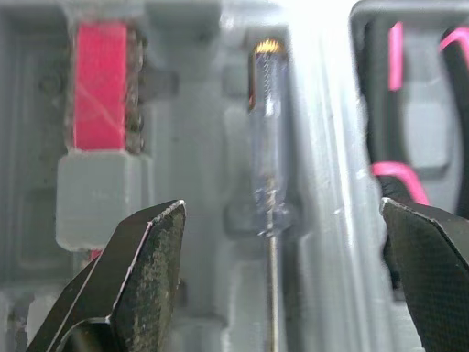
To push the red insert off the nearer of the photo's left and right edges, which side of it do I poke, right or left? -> right
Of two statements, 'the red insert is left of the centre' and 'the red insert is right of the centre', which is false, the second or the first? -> the second
